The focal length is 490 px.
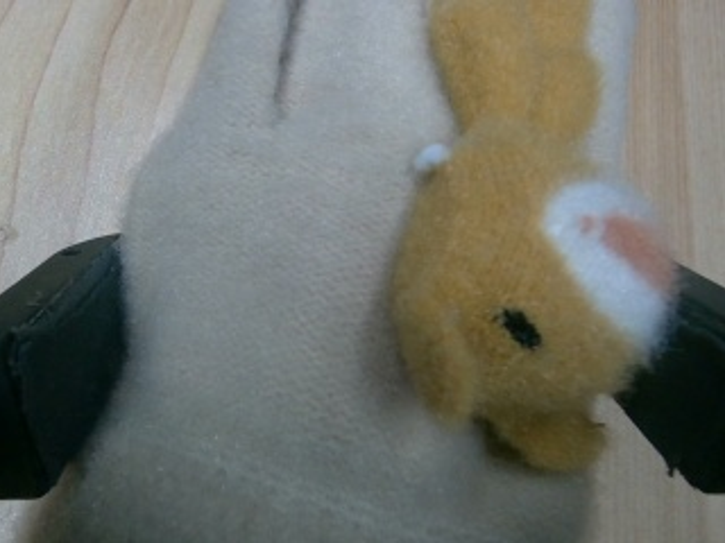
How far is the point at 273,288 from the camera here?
0.203 feet

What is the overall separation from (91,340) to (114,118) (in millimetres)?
68

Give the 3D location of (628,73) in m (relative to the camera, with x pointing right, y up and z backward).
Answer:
(0.070, 0.052, -0.136)

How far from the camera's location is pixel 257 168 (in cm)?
6.9

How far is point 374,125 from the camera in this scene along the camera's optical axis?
0.069 m

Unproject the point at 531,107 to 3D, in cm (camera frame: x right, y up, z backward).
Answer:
(2.5, 2.4, -7.5)

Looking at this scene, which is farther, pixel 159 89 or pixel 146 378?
pixel 159 89

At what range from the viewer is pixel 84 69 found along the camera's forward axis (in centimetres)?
11.4

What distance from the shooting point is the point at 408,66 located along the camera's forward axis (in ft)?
0.242

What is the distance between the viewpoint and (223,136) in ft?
0.243

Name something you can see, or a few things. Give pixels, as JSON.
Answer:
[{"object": "toy", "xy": [513, 286]}]

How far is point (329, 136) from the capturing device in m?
0.069

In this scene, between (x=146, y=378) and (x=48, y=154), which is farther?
(x=48, y=154)

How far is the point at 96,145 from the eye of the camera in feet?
0.357

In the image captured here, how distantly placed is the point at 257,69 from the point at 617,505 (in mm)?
107

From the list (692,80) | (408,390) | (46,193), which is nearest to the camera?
(408,390)

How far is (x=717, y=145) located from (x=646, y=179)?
0.91 inches
